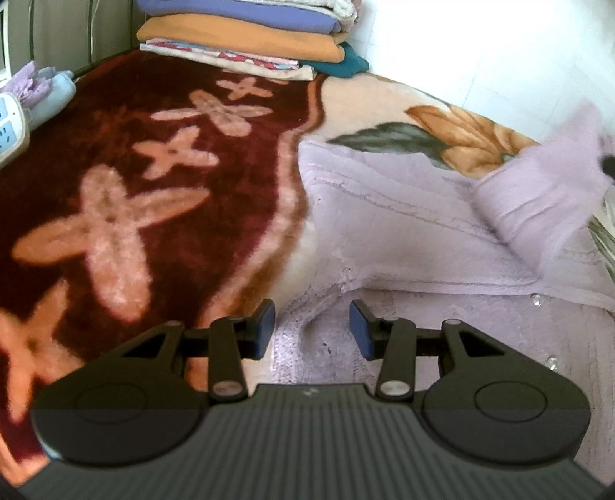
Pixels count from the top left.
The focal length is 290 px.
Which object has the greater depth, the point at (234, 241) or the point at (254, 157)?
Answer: the point at (254, 157)
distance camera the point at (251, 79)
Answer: 0.471 meters
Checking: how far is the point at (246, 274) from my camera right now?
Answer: 0.186 meters
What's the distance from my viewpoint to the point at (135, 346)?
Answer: 0.073 meters
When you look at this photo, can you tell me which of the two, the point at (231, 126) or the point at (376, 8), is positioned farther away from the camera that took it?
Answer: the point at (376, 8)
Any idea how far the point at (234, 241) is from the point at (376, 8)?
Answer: 0.741 meters
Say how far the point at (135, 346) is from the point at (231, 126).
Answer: 0.311 meters
